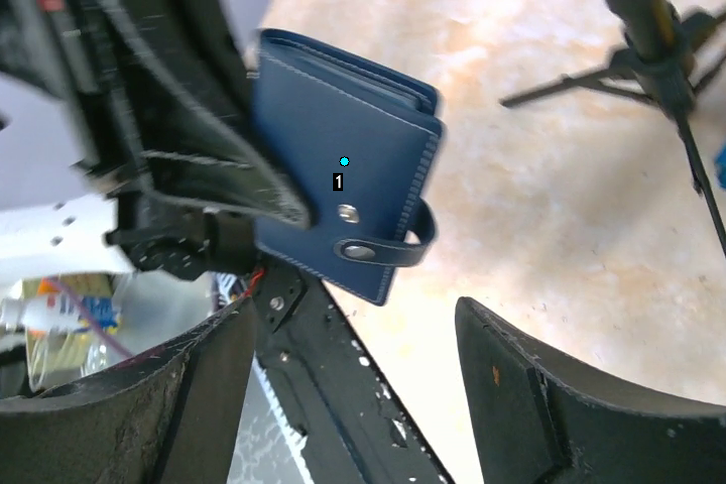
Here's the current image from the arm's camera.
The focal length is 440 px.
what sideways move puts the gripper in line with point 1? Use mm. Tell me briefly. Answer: 5 mm left, roughly.
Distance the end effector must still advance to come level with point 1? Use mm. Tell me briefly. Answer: Around 49 mm to go.
